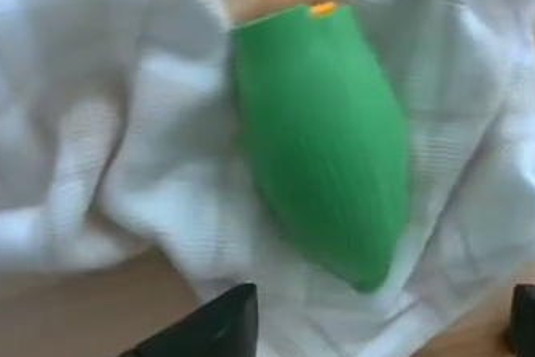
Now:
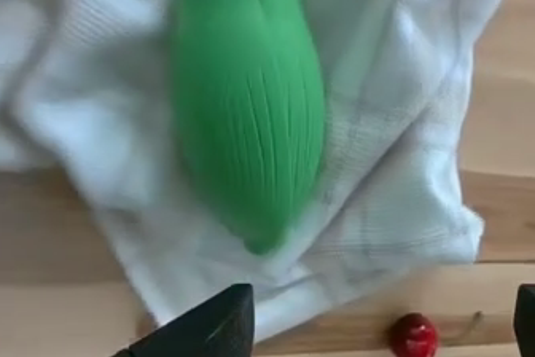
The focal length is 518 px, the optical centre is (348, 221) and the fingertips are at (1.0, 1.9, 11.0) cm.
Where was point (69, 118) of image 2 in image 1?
[155, 200]
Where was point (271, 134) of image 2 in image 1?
[353, 167]
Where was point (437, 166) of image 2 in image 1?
[527, 159]
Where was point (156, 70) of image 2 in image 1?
[230, 131]
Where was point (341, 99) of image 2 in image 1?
[417, 114]
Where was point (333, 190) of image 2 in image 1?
[426, 209]
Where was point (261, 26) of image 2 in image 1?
[328, 57]
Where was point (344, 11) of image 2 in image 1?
[403, 23]
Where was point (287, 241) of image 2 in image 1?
[390, 272]
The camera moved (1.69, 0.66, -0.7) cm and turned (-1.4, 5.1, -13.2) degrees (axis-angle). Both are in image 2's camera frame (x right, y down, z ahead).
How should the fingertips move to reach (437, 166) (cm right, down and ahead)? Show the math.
In image 1: (527, 159)
Lens distortion: small
Without the rotation = (527, 159) rotated by (1.4, -5.1, 13.2) degrees = (488, 184)
Disparity in x = 488 - 437 = 51 px
Pixels from centre = 488 - 348 = 140 px
Depth = (focal length * move right - pixels from centre * move ahead) / disparity = (518 * 1.69 - 140 * (-0.7)) / 51 = (875.42 - (-98)) / 51 = 973.42 / 51 = 19.1 cm
Right of the camera = (x - centre x) * depth / focal length = (437 - 348) * 19.1 / 518 = 3.3 cm
Down from the camera = (y - centre y) * depth / focal length = (166 - 221) * 19.1 / 518 = -2.0 cm
Offset = (right, down, depth) - fingertips = (3.3, -2.0, 19.1) - (1.0, 1.9, 11.0) = (2.3, -3.9, 8.1) cm
Between the fingers? no
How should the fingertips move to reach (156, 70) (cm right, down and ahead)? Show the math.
In image 1: (230, 131)
Lens distortion: small
Without the rotation = (230, 131) rotated by (1.4, -5.1, 13.2) degrees = (206, 85)
Disparity in x = 206 - 156 = 50 px
Pixels from centre = 206 - 348 = -142 px
Depth = (focal length * move right - pixels from centre * move ahead) / disparity = (518 * 1.69 - (-142) * (-0.7)) / 50 = (875.42 - 99.4) / 50 = 776.02 / 50 = 15.5 cm
Right of the camera = (x - centre x) * depth / focal length = (156 - 348) * 15.5 / 518 = -5.7 cm
Down from the camera = (y - centre y) * depth / focal length = (70 - 221) * 15.5 / 518 = -4.5 cm
Offset = (right, down, depth) - fingertips = (-5.7, -4.5, 15.5) - (1.0, 1.9, 11.0) = (-6.7, -6.4, 4.5) cm
Between the fingers? no
